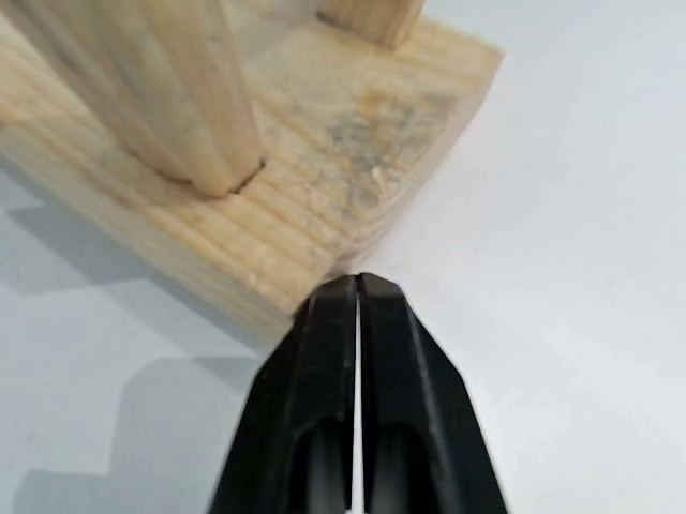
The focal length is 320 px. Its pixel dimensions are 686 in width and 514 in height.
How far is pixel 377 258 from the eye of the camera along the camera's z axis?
0.391 feet

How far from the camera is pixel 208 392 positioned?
10.4 cm

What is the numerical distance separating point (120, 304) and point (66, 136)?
0.054 meters

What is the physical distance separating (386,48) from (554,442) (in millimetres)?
154

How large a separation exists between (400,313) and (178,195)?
0.067 meters

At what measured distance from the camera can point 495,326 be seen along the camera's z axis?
11.5cm

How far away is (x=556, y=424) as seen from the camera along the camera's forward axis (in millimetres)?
105

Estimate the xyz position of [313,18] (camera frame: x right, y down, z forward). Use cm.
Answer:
(-1.4, -10.3, 13.3)

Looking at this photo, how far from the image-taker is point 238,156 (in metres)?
0.083

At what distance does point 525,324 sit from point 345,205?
3.04 inches

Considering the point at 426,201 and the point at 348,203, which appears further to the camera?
the point at 426,201

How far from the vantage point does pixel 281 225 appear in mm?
89

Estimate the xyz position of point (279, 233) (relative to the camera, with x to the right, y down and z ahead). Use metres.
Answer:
(-0.018, -0.010, 0.087)

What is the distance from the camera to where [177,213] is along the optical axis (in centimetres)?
8.6

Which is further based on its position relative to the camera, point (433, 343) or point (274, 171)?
point (274, 171)

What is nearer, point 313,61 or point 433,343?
point 433,343

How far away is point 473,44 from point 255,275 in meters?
0.135

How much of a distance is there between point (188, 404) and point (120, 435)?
0.83 inches

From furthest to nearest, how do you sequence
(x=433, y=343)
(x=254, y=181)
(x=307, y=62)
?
(x=307, y=62)
(x=254, y=181)
(x=433, y=343)

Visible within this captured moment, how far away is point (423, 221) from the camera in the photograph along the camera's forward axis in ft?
0.414

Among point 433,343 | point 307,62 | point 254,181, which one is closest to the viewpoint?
point 433,343

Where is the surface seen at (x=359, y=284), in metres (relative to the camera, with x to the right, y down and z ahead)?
(0.003, 0.003, 0.083)

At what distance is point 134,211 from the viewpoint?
0.085m
